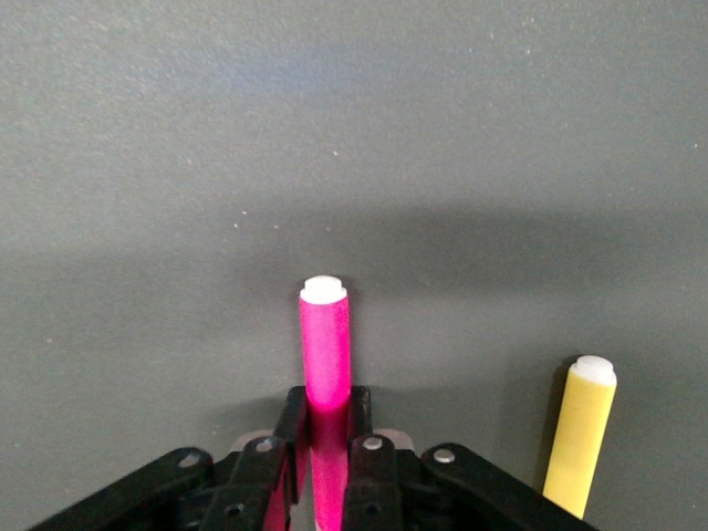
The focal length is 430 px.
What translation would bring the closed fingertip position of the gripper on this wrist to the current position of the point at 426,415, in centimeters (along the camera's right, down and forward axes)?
(3.7, -0.6, 0.1)

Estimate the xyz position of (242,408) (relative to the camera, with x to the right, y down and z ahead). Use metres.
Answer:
(-0.043, 0.052, 0.160)

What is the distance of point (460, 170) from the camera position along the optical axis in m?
0.142

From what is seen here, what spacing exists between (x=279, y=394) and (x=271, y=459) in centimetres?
4.7

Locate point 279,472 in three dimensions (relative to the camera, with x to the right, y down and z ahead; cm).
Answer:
(-2.0, 5.1, 10.7)

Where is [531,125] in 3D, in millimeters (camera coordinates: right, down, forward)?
(57, -47, 139)

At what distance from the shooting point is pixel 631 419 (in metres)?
0.172

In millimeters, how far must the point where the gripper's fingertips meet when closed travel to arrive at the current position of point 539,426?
83

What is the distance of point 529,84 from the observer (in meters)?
0.136

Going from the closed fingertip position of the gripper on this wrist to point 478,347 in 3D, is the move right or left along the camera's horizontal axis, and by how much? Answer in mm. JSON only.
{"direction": "right", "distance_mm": 55}

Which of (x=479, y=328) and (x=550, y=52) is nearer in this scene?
(x=550, y=52)

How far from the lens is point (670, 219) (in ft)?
0.495

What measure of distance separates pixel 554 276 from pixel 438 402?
2.51 inches

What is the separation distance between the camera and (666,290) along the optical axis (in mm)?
158

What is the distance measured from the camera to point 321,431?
0.492 ft

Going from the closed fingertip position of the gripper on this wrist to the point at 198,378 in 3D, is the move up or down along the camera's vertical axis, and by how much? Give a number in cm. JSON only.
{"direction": "up", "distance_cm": 2.3}

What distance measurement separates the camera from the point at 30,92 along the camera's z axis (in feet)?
0.419

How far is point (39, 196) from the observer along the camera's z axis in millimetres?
136

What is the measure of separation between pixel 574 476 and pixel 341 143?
0.149m

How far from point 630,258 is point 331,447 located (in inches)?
4.99

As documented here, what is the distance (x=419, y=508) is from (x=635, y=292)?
11.3 cm

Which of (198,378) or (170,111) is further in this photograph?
(198,378)

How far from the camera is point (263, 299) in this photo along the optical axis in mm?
149

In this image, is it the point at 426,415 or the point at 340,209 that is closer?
the point at 340,209

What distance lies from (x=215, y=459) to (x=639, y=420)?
0.559 feet
